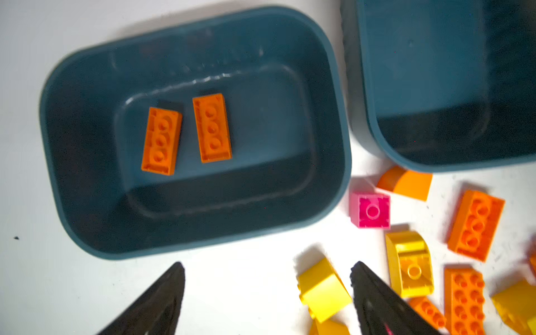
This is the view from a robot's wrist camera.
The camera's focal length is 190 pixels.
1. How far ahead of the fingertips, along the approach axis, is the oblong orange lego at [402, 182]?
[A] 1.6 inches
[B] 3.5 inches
B
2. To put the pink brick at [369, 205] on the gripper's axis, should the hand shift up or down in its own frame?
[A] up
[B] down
B
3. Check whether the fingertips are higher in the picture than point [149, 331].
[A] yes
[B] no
A
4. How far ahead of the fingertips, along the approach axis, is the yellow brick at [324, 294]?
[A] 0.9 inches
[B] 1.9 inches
B
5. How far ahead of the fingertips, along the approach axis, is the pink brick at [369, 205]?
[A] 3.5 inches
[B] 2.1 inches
A
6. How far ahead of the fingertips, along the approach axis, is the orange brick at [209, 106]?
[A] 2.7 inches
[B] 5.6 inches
B
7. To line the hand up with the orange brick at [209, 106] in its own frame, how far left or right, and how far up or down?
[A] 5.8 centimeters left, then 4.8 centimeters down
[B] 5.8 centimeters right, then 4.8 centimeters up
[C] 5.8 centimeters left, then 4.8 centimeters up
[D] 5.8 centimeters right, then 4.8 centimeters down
C
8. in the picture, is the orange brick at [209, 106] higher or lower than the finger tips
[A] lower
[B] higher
B
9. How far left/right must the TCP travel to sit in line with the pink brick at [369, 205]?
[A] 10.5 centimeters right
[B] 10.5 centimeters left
A
